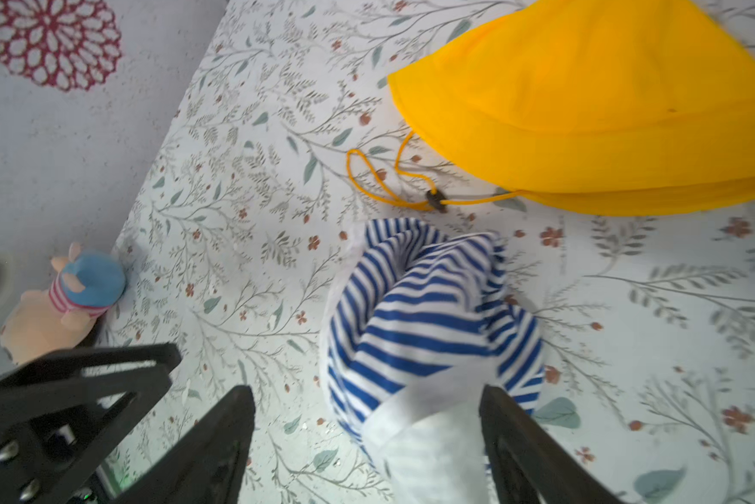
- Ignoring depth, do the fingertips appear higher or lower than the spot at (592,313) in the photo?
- The fingertips are lower in the photo.
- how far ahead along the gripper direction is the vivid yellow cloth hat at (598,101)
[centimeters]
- 18.6 cm.
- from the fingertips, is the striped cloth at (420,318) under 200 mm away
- Yes
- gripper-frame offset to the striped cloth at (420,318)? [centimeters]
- The fingertips will meet the striped cloth at (420,318) after a gripper-frame move of 3.2 cm right, 2.6 cm down and 6.8 cm forward.
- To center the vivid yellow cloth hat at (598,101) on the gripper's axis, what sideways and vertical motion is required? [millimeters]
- Move the gripper 186 mm right and 76 mm up.
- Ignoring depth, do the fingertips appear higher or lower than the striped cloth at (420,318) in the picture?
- The fingertips are lower in the picture.
